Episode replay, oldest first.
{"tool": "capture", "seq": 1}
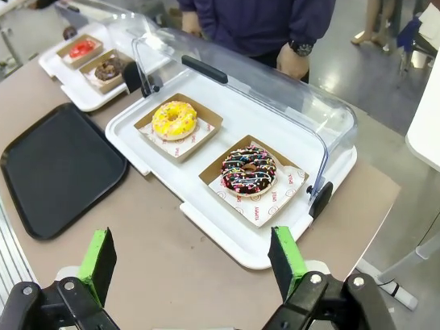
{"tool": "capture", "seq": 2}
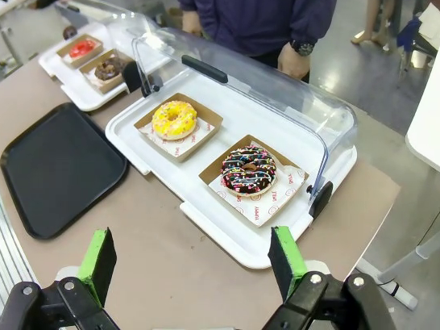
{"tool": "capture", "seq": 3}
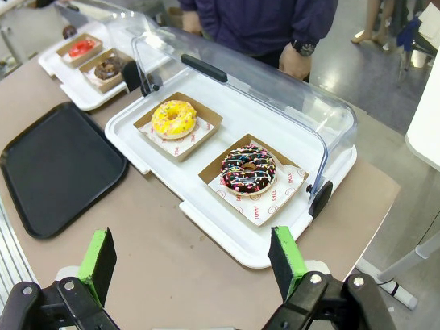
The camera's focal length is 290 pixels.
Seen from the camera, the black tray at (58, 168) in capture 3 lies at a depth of 58.7 centimeters.
